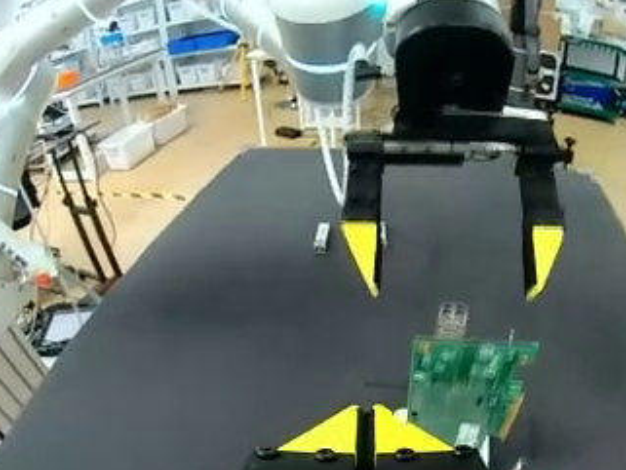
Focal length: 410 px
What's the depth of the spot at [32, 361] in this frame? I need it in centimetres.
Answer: approx. 62.4 cm
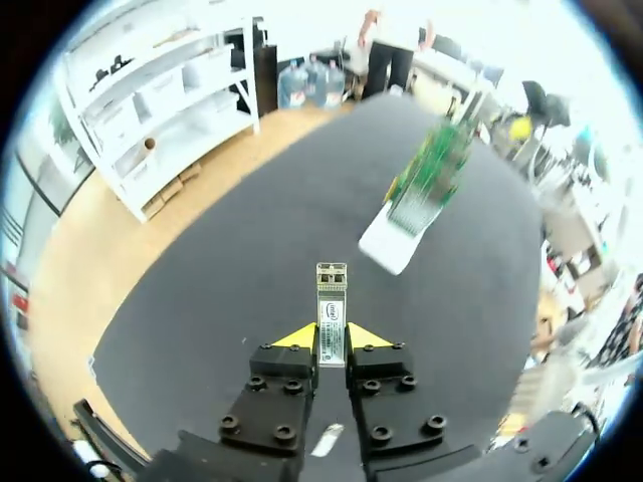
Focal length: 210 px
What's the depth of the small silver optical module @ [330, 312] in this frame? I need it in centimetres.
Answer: approx. 10.6 cm
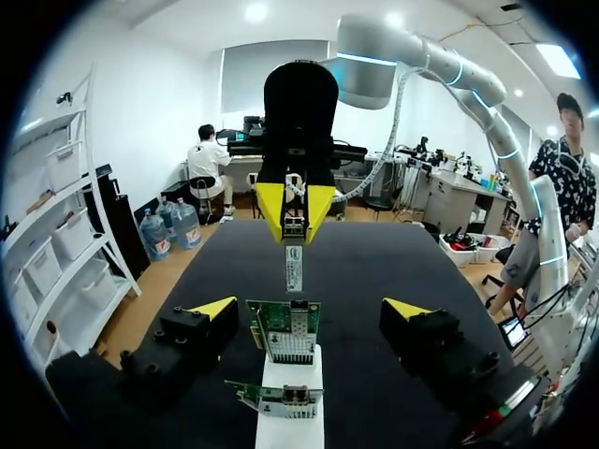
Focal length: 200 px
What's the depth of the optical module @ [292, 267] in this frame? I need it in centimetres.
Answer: approx. 13.4 cm
